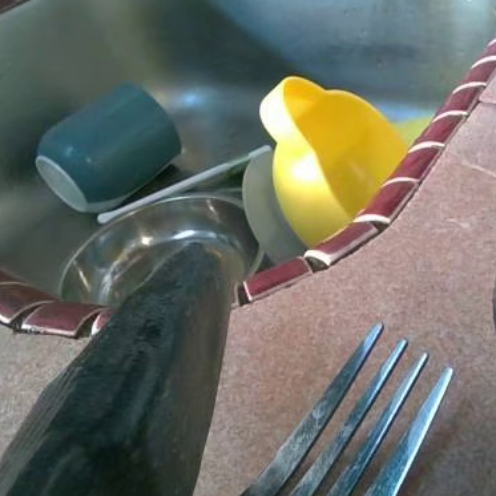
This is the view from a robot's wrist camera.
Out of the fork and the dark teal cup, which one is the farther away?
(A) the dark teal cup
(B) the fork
(A)
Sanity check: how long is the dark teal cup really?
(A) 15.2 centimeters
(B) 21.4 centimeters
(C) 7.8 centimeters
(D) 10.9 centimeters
(D)
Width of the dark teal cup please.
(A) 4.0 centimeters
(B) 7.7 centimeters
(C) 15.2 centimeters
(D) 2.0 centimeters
(B)
